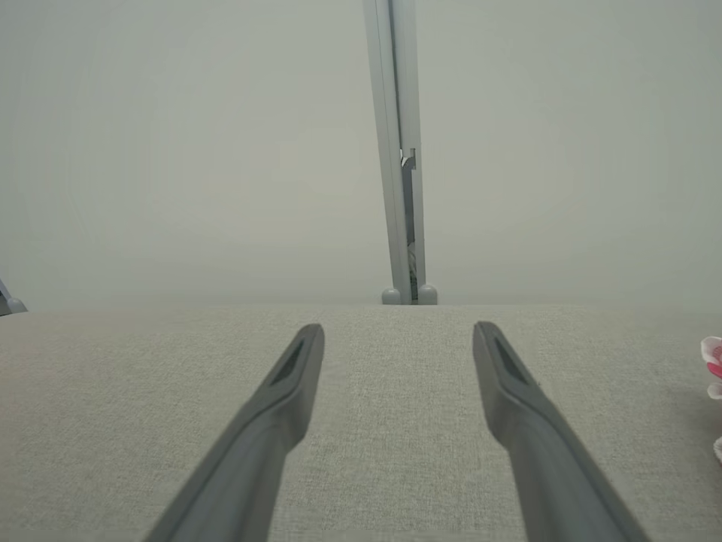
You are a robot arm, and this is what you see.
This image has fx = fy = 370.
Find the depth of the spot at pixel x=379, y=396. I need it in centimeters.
29.4 cm

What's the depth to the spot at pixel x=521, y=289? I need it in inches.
28.0 in

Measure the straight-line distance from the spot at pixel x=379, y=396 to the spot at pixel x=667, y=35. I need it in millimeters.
633 mm

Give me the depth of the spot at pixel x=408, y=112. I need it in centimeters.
62.4 cm

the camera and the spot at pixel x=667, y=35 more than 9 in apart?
yes

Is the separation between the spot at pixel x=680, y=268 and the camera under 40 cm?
no

